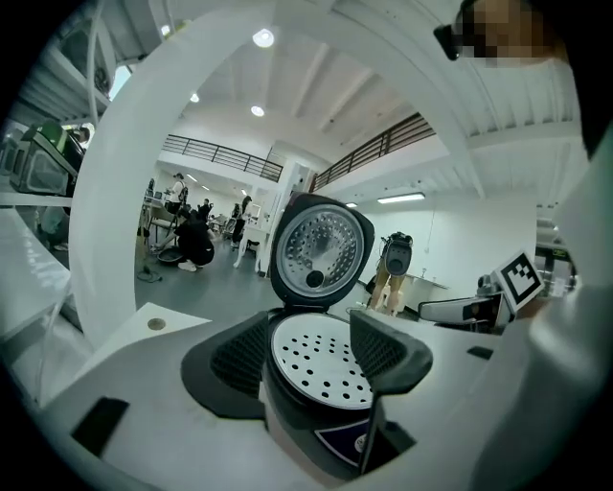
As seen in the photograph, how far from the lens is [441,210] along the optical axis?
7.461 feet

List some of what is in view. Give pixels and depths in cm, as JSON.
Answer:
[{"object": "tray", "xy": [321, 369], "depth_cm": 20.8}]

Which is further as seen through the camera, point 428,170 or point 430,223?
point 430,223

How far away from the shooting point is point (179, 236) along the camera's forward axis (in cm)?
156.2

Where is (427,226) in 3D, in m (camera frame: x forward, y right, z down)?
(2.493, 2.434, -0.341)

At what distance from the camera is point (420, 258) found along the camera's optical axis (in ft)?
8.20

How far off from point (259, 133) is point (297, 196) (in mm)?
6604

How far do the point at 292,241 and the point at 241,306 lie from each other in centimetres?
150.5

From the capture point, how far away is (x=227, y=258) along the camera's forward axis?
2.66 meters

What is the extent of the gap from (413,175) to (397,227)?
138.5cm

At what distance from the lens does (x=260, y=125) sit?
466.8 centimetres

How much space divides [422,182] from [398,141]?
0.95 m

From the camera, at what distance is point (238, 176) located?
502.4 centimetres

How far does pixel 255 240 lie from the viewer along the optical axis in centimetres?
253.0

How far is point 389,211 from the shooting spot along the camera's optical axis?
11.318 ft

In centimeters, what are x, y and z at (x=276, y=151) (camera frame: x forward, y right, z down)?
(535.9, -140.9, -381.7)

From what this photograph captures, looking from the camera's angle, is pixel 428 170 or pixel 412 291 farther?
pixel 412 291

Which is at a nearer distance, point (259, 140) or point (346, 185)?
point (346, 185)
